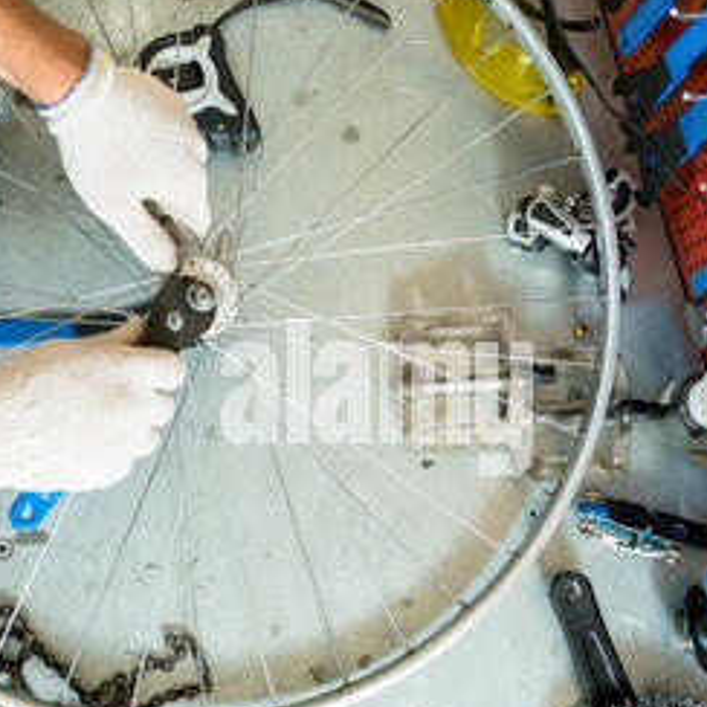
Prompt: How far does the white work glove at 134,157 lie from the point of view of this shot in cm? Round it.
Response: 103

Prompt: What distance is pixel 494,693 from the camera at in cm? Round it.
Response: 115

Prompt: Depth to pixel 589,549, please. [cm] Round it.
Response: 116

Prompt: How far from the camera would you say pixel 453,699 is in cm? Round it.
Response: 115

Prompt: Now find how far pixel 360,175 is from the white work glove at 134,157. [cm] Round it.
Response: 22

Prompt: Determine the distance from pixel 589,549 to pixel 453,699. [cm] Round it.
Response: 16

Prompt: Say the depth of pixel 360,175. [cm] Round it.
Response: 119

